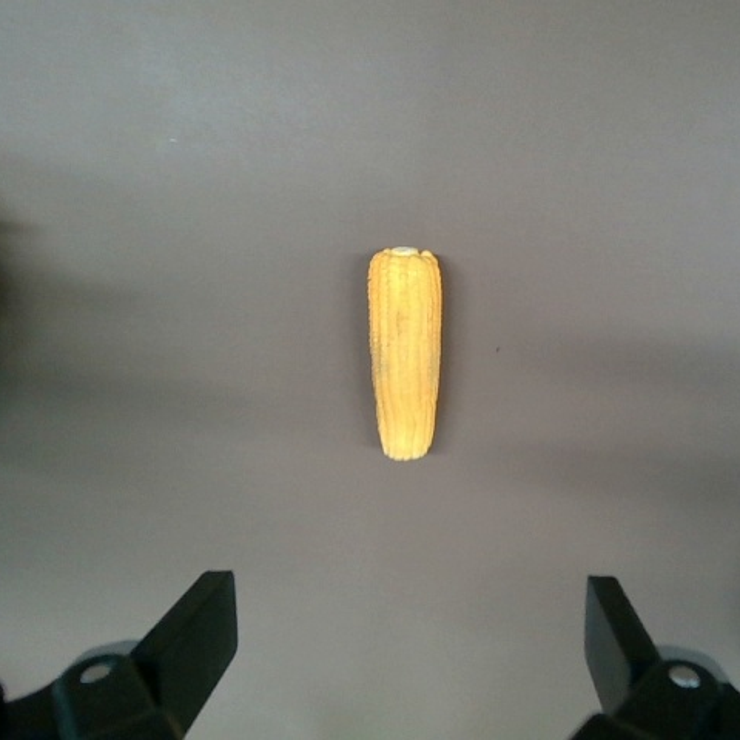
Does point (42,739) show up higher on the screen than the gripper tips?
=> No.
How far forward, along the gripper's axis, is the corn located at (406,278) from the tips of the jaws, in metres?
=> 0.250 metres.
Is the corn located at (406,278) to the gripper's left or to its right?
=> Left.
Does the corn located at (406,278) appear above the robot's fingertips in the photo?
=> Yes.
